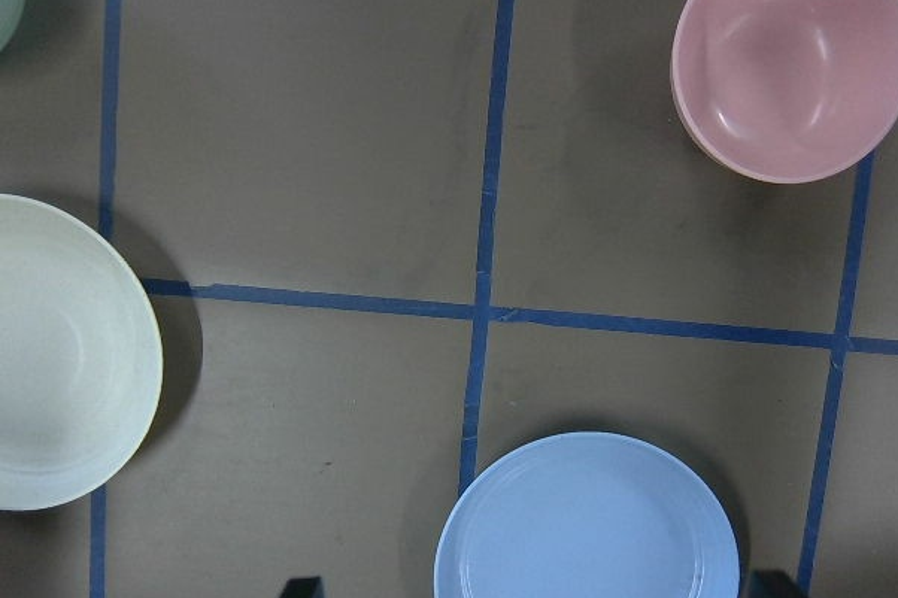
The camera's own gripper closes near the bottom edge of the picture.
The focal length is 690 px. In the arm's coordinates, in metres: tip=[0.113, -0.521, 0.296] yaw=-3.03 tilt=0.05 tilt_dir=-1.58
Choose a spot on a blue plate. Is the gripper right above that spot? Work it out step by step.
Blue plate: at (588, 562)
Spot straight below the gripper: (497, 400)
Error right in the image ~ 0.060 m
Error up in the image ~ -0.114 m
Image right, in the arm's axes = (cos(yaw), sin(yaw)) = (cos(-3.03), sin(-3.03)) = (-0.994, -0.111)
Image up, in the arm's axes = (-sin(yaw), cos(yaw)) = (0.111, -0.994)
Move = error right * image right + error up * image up = 0.060 * (-0.994, -0.111) + (-0.114) * (0.111, -0.994) = (-0.072, 0.107) m
Goal = tip + move = (0.113, -0.521) + (-0.072, 0.107) = (0.041, -0.414) m
Distance to move = sqrt((-0.072)**2 + 0.107**2) = 0.129 m
Lined up (within 0.02 m)? 0.129 >= 0.02, so no
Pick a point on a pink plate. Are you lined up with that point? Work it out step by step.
Pink plate: at (791, 72)
Spot straight below the gripper: (497, 400)
Error right in the image ~ 0.188 m
Error up in the image ~ 0.203 m
Image right, in the arm's axes = (cos(yaw), sin(yaw)) = (cos(-3.03), sin(-3.03)) = (-0.994, -0.111)
Image up, in the arm's axes = (-sin(yaw), cos(yaw)) = (0.111, -0.994)
Move = error right * image right + error up * image up = 0.188 * (-0.994, -0.111) + 0.203 * (0.111, -0.994) = (-0.164, -0.223) m
Goal = tip + move = (0.113, -0.521) + (-0.164, -0.223) = (-0.051, -0.744) m
Distance to move = sqrt((-0.164)**2 + (-0.223)**2) = 0.277 m
Lined up (within 0.02 m)? 0.277 >= 0.02, so no
